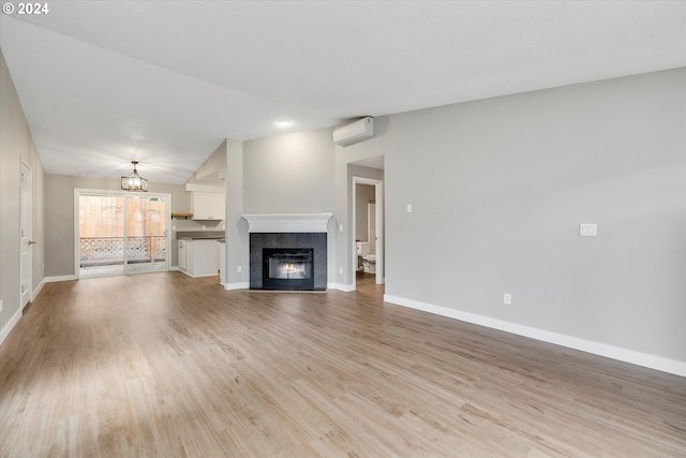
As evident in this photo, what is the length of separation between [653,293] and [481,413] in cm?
198

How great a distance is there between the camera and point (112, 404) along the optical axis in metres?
1.93

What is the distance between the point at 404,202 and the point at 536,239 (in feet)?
5.57

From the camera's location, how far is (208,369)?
241 cm

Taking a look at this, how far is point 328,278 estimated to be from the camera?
5332mm

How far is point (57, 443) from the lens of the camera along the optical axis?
5.19 feet

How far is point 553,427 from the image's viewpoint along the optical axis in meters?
1.75

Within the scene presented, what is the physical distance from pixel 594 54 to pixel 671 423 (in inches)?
106

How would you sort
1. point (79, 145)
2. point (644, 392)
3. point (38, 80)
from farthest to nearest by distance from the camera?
point (79, 145) > point (38, 80) > point (644, 392)

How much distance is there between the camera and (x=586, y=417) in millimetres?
1847

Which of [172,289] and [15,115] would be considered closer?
[15,115]

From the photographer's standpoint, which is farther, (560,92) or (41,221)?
(41,221)

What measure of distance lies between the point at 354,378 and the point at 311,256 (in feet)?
10.3

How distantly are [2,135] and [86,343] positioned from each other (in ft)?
7.30

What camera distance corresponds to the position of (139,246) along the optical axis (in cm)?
762

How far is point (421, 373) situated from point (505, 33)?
2.72 metres

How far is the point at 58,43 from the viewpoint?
2.53m

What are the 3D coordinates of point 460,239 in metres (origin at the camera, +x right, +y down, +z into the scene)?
(1.47, 0.13, 3.65)

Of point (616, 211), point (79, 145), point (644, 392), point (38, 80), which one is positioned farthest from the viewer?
point (79, 145)

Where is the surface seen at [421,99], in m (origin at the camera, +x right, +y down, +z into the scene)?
(0.97, -1.59, 3.58)

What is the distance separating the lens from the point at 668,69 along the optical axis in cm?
246

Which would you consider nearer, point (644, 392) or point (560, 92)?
point (644, 392)

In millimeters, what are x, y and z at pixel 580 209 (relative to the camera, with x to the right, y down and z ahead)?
(2309, -188, 2836)
